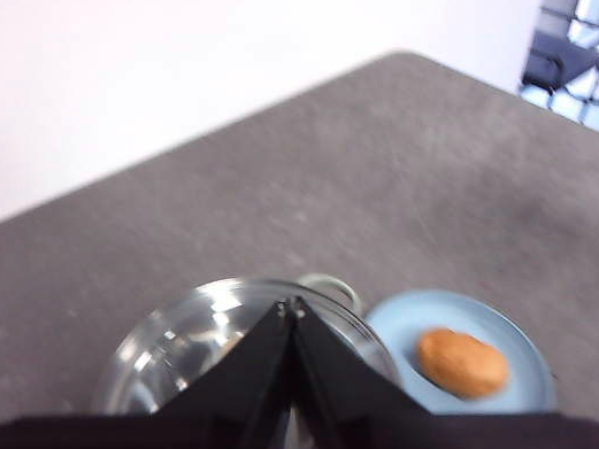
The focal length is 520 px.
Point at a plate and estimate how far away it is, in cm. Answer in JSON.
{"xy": [506, 328], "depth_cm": 60.3}
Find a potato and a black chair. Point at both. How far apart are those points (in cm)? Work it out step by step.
Potato: pixel (462, 362), depth ~ 52.8 cm
Black chair: pixel (562, 47), depth ~ 201.5 cm
Offset in the image plane ~ 116.7 cm
Depth offset = 201.5 - 52.8 = 148.7 cm
Straight-line distance = sqrt(offset in the image plane**2 + depth offset**2) = sqrt(116.7**2 + 148.7**2) = 189.0 cm
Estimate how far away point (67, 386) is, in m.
0.573
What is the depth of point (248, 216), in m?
0.781
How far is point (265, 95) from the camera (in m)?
1.025
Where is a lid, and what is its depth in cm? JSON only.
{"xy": [183, 346], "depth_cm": 47.9}
